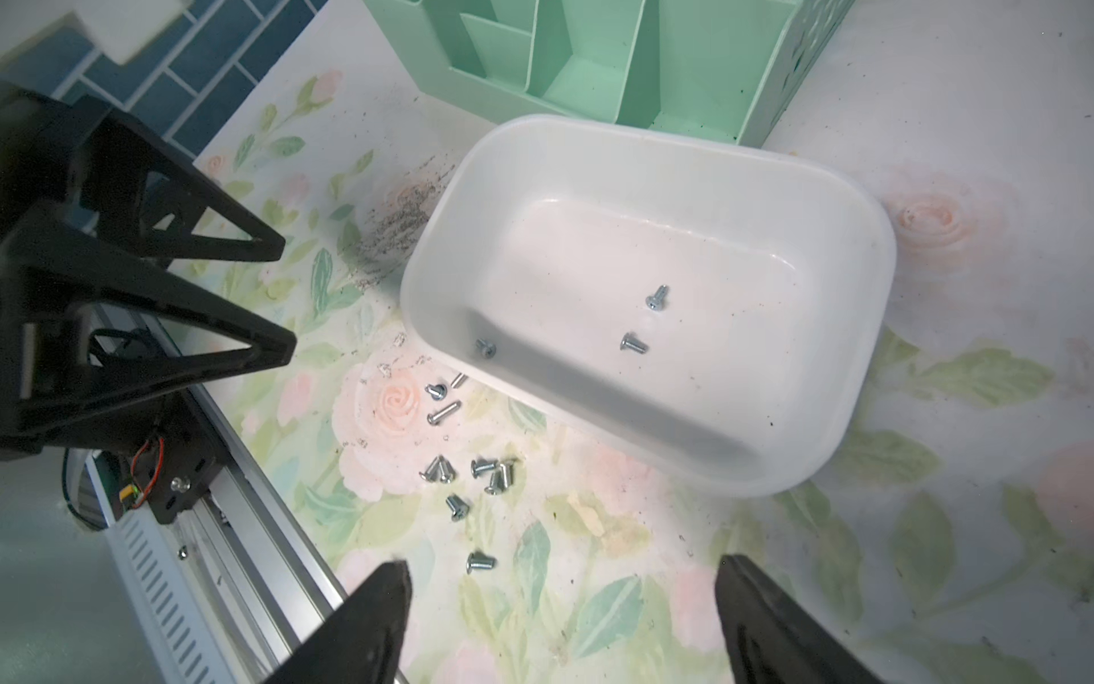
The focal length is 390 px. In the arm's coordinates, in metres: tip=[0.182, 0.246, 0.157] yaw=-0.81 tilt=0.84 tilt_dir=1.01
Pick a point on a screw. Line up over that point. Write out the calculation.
Screw: pixel (628, 343)
Spot straight below the gripper: (619, 529)
Offset right in the image ≈ 0.013 m
Offset up in the image ≈ 0.108 m
Image right, in the arm's axes = (cos(yaw), sin(yaw)) = (cos(-0.81), sin(-0.81)) = (0.689, -0.724)
Image up, in the arm's axes = (-sin(yaw), cos(yaw)) = (0.724, 0.689)
Move = offset right · image right + offset up · image up = 0.013 · (0.689, -0.724) + 0.108 · (0.724, 0.689) = (0.087, 0.065) m
Goal = tip + move = (0.182, 0.246) + (0.087, 0.065) = (0.269, 0.311) m
Distance to move = √(0.087² + 0.065²) = 0.109 m
Lined up already (within 0.02 m)? 0.109 ≥ 0.02, so no
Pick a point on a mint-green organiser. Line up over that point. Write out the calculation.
Mint-green organiser: pixel (693, 67)
Spot straight below the gripper: (619, 529)
Offset right in the image ≈ 0.068 m
Offset up in the image ≈ 0.268 m
Image right, in the arm's axes = (cos(yaw), sin(yaw)) = (cos(-0.81), sin(-0.81)) = (0.689, -0.724)
Image up, in the arm's axes = (-sin(yaw), cos(yaw)) = (0.724, 0.689)
Move = offset right · image right + offset up · image up = 0.068 · (0.689, -0.724) + 0.268 · (0.724, 0.689) = (0.241, 0.135) m
Goal = tip + move = (0.182, 0.246) + (0.241, 0.135) = (0.423, 0.381) m
Distance to move = √(0.241² + 0.135²) = 0.276 m
Lined up already (within 0.02 m)? 0.276 ≥ 0.02, so no
